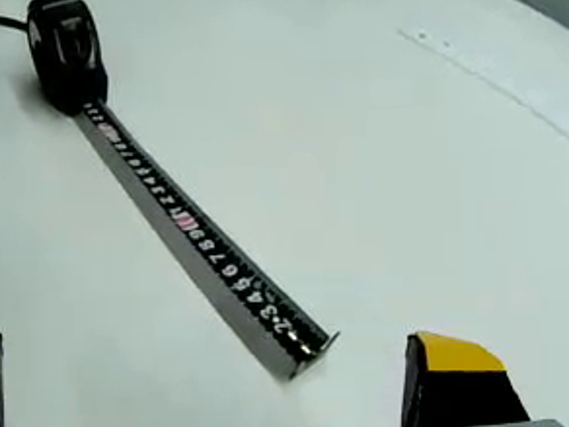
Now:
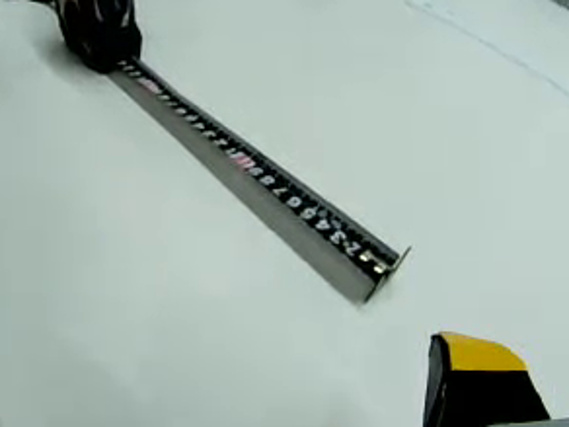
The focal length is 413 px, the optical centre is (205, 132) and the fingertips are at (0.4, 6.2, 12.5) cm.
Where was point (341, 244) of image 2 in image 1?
[271, 320]
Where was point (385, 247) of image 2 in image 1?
[316, 326]
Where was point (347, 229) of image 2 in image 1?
[280, 303]
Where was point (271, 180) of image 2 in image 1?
[211, 244]
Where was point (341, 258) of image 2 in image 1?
[268, 335]
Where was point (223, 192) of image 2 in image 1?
[163, 251]
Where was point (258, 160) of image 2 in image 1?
[201, 222]
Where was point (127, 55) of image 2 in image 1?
[93, 97]
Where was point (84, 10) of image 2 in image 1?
[49, 52]
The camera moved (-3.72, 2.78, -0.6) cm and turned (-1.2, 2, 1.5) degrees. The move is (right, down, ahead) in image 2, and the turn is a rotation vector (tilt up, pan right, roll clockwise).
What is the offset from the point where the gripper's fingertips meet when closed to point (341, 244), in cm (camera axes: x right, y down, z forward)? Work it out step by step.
In image 1: (271, 320)
Lens distortion: large, but it has little effect on this depth
Without the rotation = (271, 320) rotated by (1.2, -2, -1.5) degrees = (260, 307)
Disparity in x = 260 − 341 = -81 px
Pixels from centre = 260 − 205 = 55 px
Depth = (focal length × move right − pixels from centre × move ahead) ÷ disparity = (413 × (-3.72) − 55 × (-0.6)) ÷ (-81) = (-1536.36 − (-33)) ÷ (-81) = -1503.36 ÷ (-81) = 18.6 cm
Right of the camera ≈ 6.6 cm
Down from the camera ≈ 5.4 cm
Offset = (right, down, depth) − fingertips = (6.6, 5.4, 18.6) − (0.4, 6.2, 12.5) = (6.2, -0.8, 6.1) cm
Between the fingers? no
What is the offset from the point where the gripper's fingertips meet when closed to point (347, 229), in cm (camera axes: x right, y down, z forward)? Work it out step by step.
In image 1: (280, 303)
Lens distortion: large, but it has little effect on this depth
Without the rotation = (280, 303) rotated by (1.2, -2, -1.5) degrees = (269, 290)
Disparity in x = 269 − 347 = -78 px
Pixels from centre = 269 − 205 = 64 px
Depth = (focal length × move right − pixels from centre × move ahead) ÷ disparity = (413 × (-3.72) − 64 × (-0.6)) ÷ (-78) = (-1536.36 − (-38.4)) ÷ (-78) = -1497.96 ÷ (-78) = 19.2 cm
Right of the camera ≈ 7.1 cm
Down from the camera ≈ 4.8 cm
Offset = (right, down, depth) − fingertips = (7.1, 4.8, 19.2) − (0.4, 6.2, 12.5) = (6.7, -1.4, 6.7) cm
Between the fingers? no
